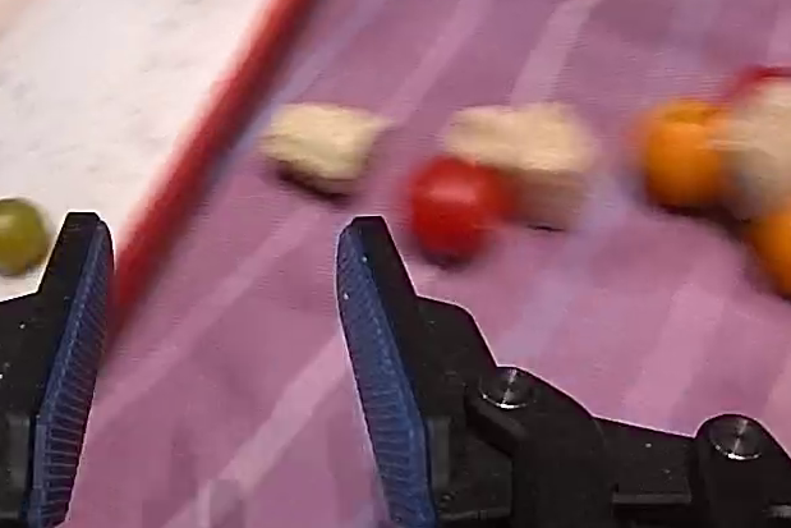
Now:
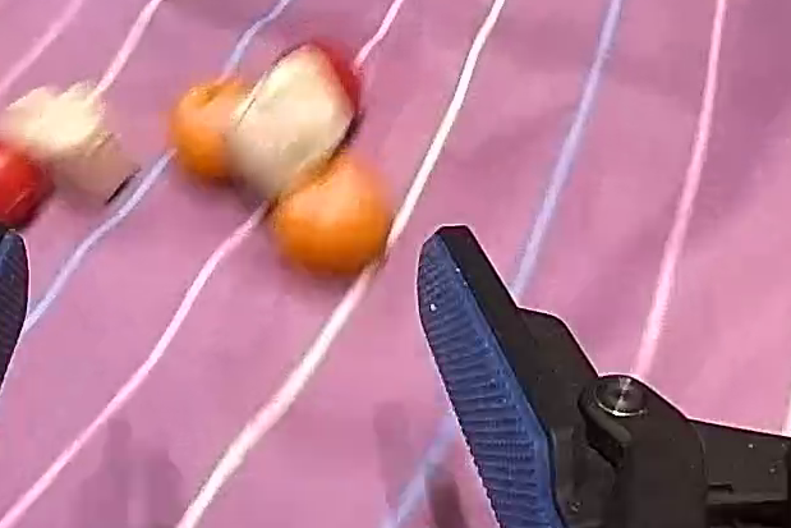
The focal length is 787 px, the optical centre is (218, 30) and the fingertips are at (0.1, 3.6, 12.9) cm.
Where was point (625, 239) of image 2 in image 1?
out of view
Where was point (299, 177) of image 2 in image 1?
[780, 201]
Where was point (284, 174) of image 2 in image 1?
[770, 199]
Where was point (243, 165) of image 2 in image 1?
[736, 189]
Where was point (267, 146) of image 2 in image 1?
[762, 169]
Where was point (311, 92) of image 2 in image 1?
out of view
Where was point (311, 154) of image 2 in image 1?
out of view
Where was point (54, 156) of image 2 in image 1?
[525, 177]
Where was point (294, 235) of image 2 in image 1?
[782, 261]
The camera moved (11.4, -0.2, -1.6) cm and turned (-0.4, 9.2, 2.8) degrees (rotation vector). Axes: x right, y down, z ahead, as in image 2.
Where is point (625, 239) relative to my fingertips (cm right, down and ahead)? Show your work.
Match in image 1: out of view, so can't triangulate
Estimated depth ~ 20.3 cm
Right of the camera ~ 11.9 cm
Down from the camera ~ 6.1 cm
Offset = (right, down, depth) - fingertips = (11.9, 6.1, 20.3) - (0.1, 3.6, 12.9) = (11.8, 2.5, 7.4) cm
Is that point where the fingertips would close? no
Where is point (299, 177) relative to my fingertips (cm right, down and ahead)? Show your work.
Match in image 1: (780, 201)
Lens distortion: too large to triangulate
Estimated depth ~ 21.9 cm
Right of the camera = (x - centre x) * depth / focal length = (299 - 218) * 21.9 / 787 = 2.3 cm
Down from the camera = (y - centre y) * depth / focal length = (177 - 30) * 21.9 / 787 = 4.1 cm
Offset = (right, down, depth) - fingertips = (2.3, 4.1, 21.9) - (0.1, 3.6, 12.9) = (2.2, 0.5, 9.0) cm
Is that point where the fingertips would close? no
